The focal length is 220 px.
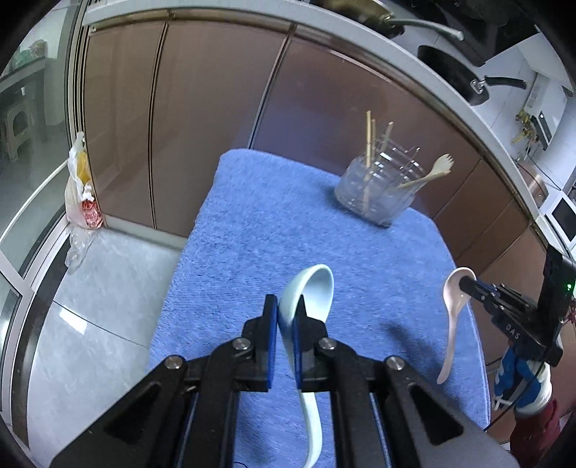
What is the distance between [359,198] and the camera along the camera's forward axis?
0.379 m

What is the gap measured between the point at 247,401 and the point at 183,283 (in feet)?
0.448

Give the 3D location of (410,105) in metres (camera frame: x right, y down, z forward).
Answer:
(0.261, -0.286, 0.341)

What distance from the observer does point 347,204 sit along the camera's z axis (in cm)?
39.6

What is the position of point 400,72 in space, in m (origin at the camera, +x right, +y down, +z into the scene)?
(0.225, -0.333, 0.291)

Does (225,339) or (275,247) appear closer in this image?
(225,339)

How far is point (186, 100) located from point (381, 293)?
20.48 inches

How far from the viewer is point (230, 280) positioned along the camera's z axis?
239 millimetres

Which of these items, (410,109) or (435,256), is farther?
(435,256)

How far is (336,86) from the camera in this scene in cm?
33.9

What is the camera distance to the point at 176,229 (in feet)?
2.167

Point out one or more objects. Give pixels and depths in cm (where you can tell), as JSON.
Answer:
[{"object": "plastic bag", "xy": [83, 191]}, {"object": "blue towel", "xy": [252, 230], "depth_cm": 29.8}, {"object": "clear holder", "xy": [378, 191]}, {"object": "white spoon", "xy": [454, 317], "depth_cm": 19.9}, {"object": "wooden spork", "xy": [430, 173]}, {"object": "pale blue spoon", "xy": [312, 288], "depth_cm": 12.1}]

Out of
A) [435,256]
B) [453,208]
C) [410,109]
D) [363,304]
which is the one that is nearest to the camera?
[363,304]

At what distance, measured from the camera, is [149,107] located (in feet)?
1.192

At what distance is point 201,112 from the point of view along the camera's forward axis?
388 mm

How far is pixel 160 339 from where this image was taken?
6.74 inches

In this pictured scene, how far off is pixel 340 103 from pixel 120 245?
0.833 metres

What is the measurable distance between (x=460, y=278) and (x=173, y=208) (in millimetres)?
681
